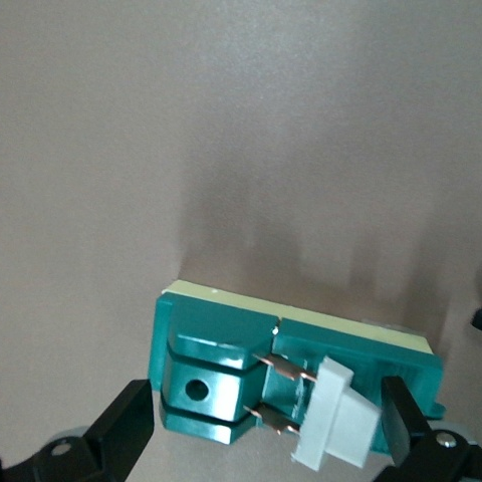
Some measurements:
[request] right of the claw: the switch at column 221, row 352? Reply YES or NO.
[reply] NO.
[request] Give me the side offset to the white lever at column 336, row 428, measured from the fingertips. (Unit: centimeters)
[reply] 2.5 to the right
